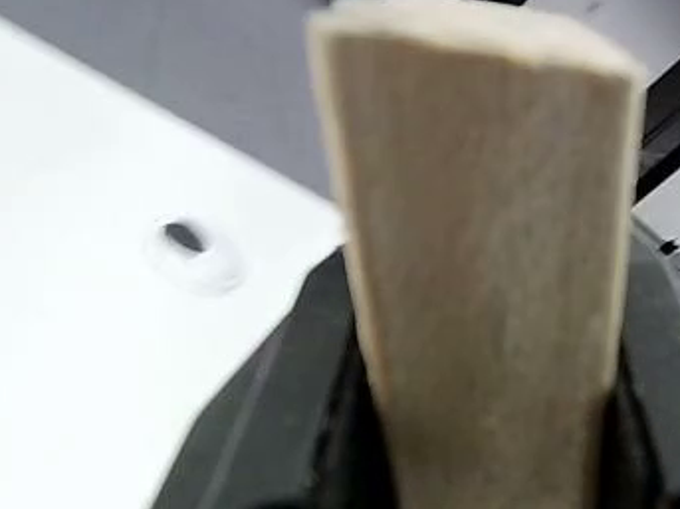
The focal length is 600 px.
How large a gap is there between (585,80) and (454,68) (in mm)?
11

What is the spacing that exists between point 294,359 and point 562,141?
33 millimetres

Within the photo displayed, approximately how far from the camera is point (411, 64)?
49mm

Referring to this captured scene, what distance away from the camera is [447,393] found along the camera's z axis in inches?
2.35

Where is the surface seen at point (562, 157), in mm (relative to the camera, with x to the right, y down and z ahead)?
(19, -8, 49)

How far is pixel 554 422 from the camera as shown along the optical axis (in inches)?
2.32

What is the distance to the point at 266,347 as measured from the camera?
0.07 m

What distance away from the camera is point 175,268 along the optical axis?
1.395 feet

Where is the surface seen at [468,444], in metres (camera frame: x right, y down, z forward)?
(0.013, 0.020, 0.062)

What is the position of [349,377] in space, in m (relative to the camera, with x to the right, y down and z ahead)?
(0.001, 0.012, 0.060)

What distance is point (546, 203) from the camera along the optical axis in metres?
0.05

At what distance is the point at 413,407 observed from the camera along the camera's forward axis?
0.202 feet

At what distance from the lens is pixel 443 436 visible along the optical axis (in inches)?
2.46

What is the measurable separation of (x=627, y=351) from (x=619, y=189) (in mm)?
17

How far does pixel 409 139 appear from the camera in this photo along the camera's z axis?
52mm
